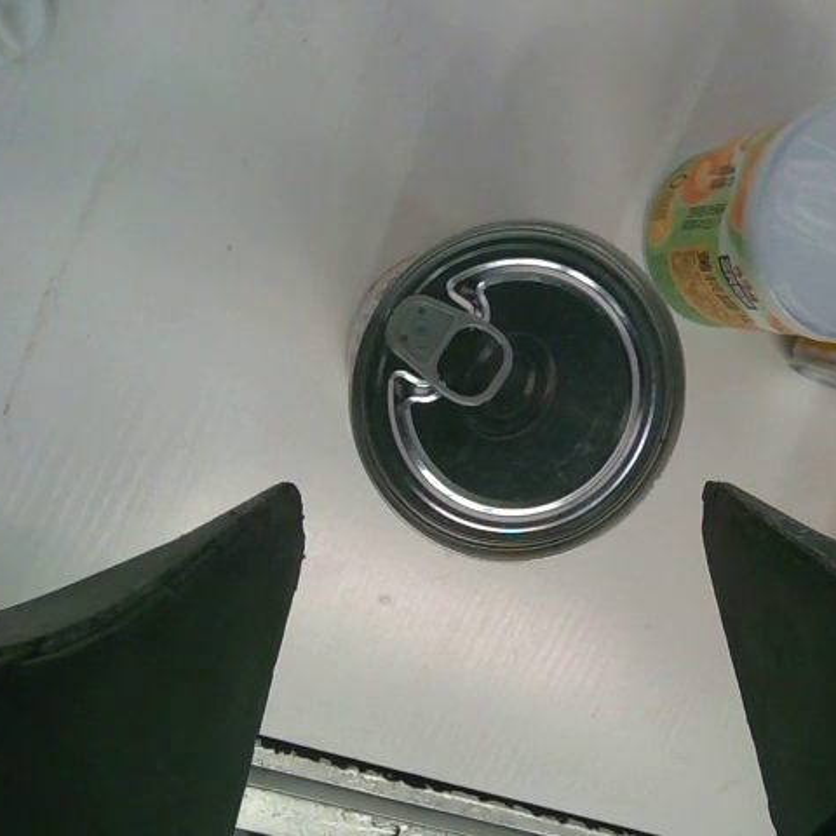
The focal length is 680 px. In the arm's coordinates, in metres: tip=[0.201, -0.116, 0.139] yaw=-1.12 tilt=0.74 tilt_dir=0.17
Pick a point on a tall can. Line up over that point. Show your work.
Tall can: at (518, 356)
Spot straight below the gripper: (480, 480)
Offset right in the image ≈ 0.010 m
Offset up in the image ≈ 0.031 m
Image right, in the arm's axes = (cos(yaw), sin(yaw)) = (cos(-1.12), sin(-1.12)) = (0.436, -0.900)
Image up, in the arm's axes = (-sin(yaw), cos(yaw)) = (0.900, 0.436)
Move = offset right * image right + offset up * image up = 0.010 * (0.436, -0.900) + 0.031 * (0.900, 0.436) = (0.032, 0.005) m
Target = tip + move = (0.201, -0.116) + (0.032, 0.005) = (0.233, -0.111) m
Distance to move = sqrt(0.032^2 + 0.005^2) = 0.032 m
Lined up before moving (within 0.02 m)? 0.032 >= 0.02, so no
